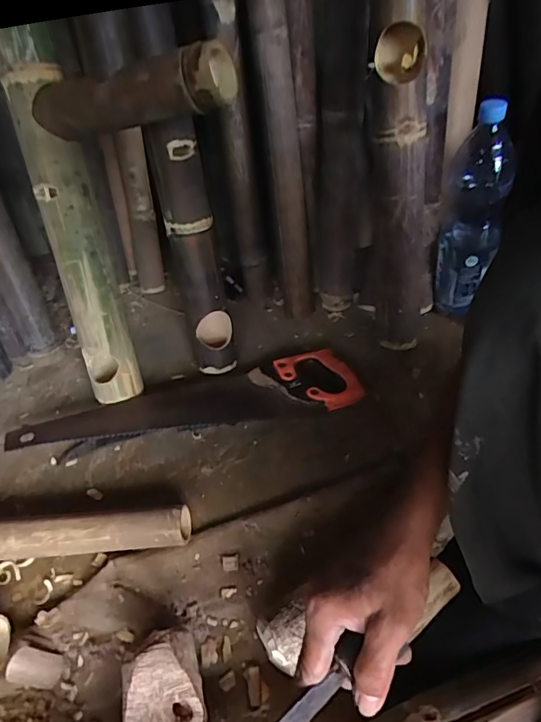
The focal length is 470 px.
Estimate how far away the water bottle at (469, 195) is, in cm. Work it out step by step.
Edges: (499, 98), (448, 315)
True size ~ 34.2 cm
Size in the image = sqrt((499 - 448)**2 + (315 - 98)**2) = 223 px
Depth = focal length * true size / size in the image = 470 * 34.2 / 223 = 72.1 cm
